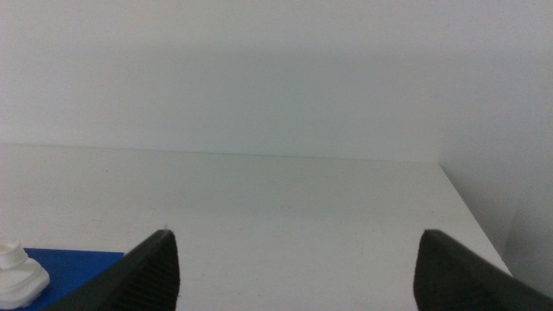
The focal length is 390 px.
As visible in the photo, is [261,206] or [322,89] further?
[322,89]

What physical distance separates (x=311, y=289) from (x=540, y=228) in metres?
0.455

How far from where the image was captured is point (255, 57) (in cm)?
58.6

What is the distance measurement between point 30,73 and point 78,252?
370 millimetres

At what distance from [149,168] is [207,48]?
0.663 ft

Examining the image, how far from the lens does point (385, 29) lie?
56.0 centimetres

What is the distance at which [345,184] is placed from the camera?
1.846 ft

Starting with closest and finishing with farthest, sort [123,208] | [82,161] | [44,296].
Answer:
[44,296], [123,208], [82,161]

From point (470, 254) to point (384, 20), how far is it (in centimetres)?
51.8

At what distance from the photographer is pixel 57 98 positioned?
0.640 meters

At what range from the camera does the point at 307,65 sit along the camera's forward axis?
0.587m

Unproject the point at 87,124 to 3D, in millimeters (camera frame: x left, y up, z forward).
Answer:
(305, 55, 655)

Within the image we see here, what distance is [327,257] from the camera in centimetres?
40.8

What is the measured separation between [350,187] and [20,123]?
1.830ft

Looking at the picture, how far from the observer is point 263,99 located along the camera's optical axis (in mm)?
613

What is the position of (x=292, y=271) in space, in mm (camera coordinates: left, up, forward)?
(-21, -113, 386)

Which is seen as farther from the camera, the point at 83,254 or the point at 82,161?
the point at 82,161

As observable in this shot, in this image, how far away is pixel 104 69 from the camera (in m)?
0.611

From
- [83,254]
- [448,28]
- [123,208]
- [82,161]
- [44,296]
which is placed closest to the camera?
[44,296]

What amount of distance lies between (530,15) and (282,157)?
0.406 m

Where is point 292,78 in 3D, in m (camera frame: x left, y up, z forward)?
(-0.033, 0.121, 0.596)

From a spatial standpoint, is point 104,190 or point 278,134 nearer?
point 104,190

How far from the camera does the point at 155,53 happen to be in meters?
0.594
